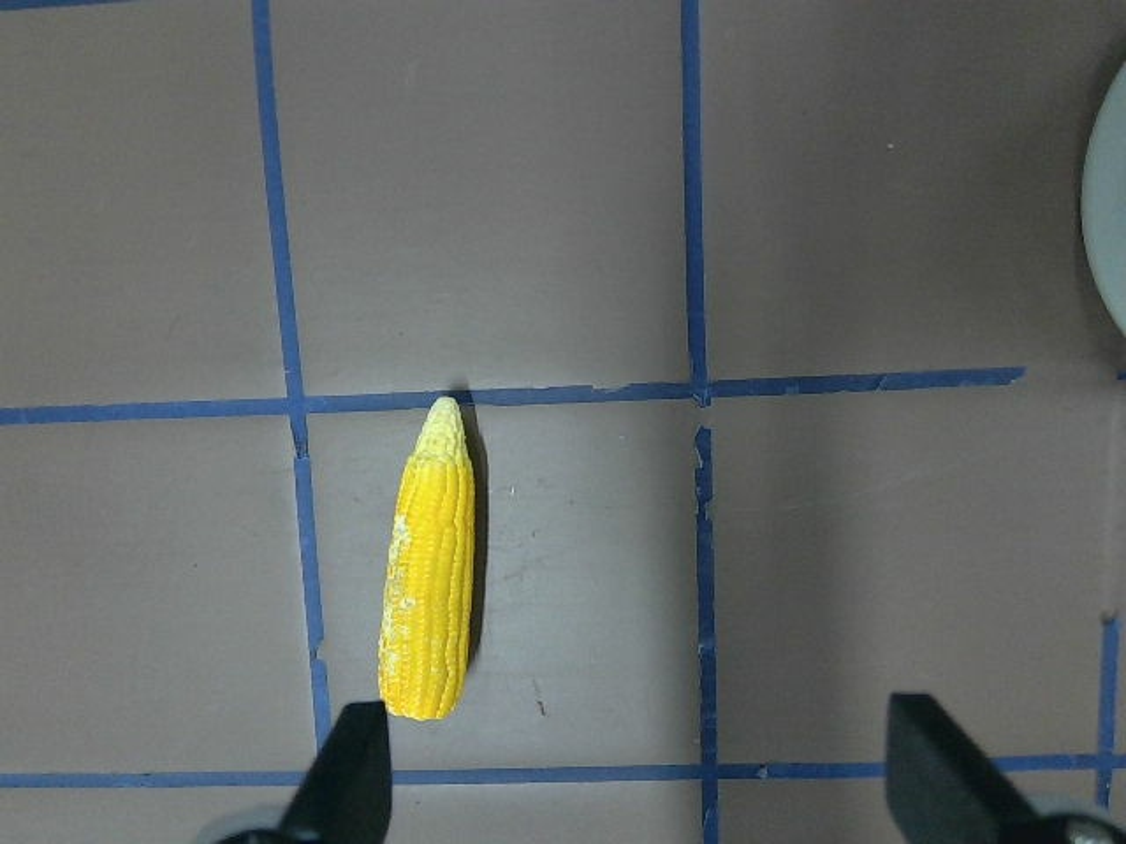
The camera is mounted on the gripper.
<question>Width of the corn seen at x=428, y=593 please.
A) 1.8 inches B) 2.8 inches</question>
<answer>A</answer>
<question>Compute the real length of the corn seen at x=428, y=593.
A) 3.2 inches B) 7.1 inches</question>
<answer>B</answer>
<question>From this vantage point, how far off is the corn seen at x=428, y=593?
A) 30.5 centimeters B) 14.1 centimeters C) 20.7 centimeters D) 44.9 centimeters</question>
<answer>D</answer>
